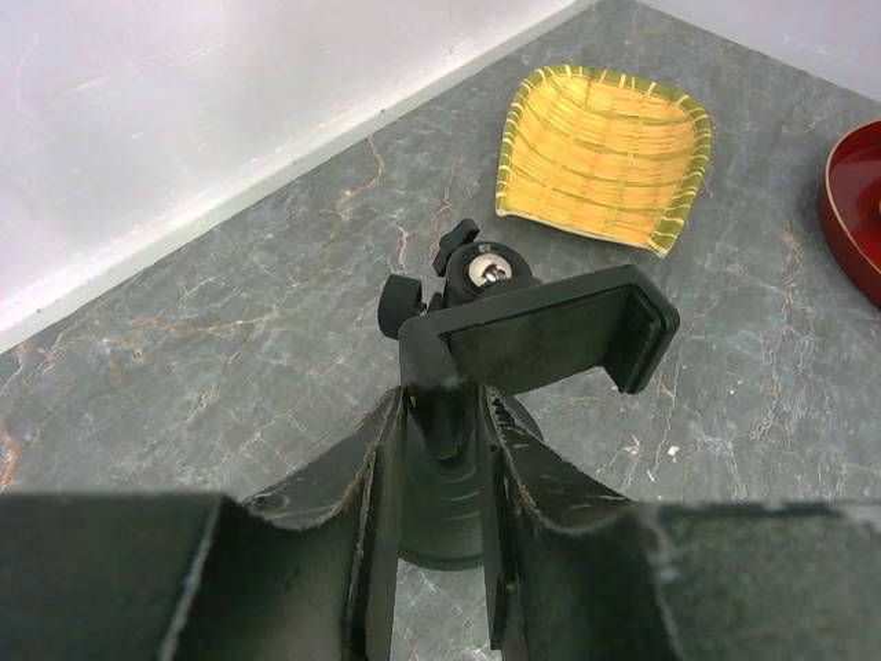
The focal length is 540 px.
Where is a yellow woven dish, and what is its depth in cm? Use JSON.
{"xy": [603, 148], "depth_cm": 47.7}
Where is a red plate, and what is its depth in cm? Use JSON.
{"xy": [848, 200], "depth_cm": 45.7}
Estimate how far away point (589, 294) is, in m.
0.141
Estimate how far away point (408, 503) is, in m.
0.284
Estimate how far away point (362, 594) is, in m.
0.077
